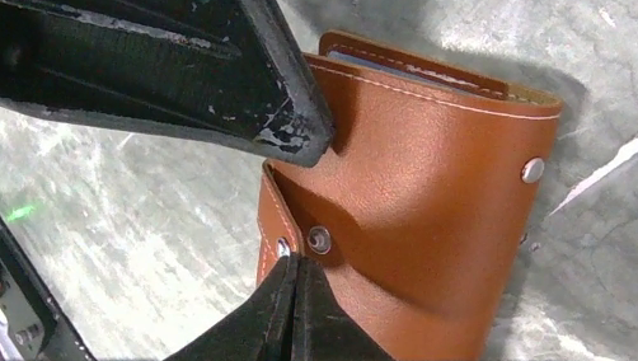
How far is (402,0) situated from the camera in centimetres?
14.7

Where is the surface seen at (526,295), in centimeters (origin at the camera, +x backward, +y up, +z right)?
(-15.1, -3.2, 5.7)

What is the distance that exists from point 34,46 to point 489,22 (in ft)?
0.343

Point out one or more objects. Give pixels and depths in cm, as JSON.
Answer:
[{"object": "small strap", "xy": [276, 214], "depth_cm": 15.5}, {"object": "snap", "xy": [320, 239], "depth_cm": 15.7}, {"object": "matching stud", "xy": [535, 167], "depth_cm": 12.7}]

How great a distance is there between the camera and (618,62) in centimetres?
11.9

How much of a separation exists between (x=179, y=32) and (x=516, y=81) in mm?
80

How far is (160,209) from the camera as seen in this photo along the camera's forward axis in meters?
0.259

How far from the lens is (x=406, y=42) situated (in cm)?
15.0

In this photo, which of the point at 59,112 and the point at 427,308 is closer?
the point at 59,112

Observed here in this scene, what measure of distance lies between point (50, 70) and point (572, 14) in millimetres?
117

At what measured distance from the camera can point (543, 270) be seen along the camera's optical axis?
145mm

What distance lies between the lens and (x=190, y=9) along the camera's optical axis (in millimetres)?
120

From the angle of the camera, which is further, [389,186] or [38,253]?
[38,253]

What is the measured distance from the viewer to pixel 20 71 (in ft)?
0.390

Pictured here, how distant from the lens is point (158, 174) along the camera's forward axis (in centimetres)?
25.0

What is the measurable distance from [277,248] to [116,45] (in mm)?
69

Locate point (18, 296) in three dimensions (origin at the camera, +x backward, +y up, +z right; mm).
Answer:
(-406, -87, -224)

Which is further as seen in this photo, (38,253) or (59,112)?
(38,253)
